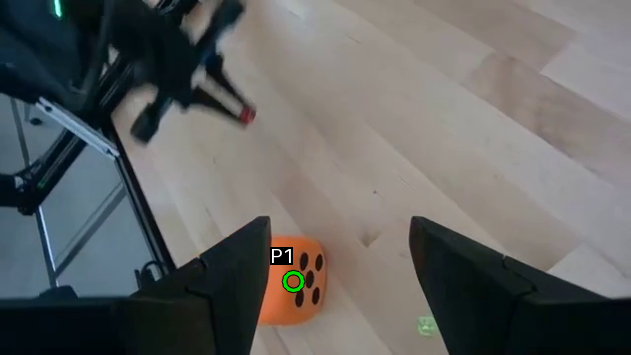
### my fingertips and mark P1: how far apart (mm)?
189 mm.

